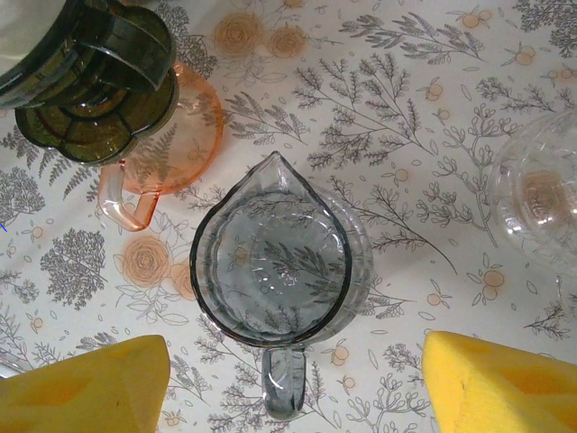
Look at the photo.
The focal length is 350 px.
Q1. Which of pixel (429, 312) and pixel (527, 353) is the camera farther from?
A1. pixel (429, 312)

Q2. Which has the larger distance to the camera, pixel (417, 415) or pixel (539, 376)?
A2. pixel (417, 415)

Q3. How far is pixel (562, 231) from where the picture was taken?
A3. 0.236 m

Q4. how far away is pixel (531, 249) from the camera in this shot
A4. 0.237 m

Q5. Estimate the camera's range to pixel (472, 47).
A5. 0.260 m

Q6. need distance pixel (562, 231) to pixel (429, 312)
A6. 0.105 m

